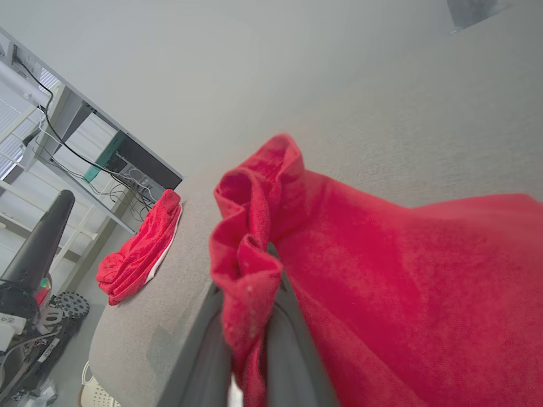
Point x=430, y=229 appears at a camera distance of 15.3cm.
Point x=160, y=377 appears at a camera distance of 28.9cm.
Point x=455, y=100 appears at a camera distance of 25.2cm.
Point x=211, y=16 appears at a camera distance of 64.9cm.
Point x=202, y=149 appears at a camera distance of 99.7cm.
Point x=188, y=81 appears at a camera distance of 79.6cm.
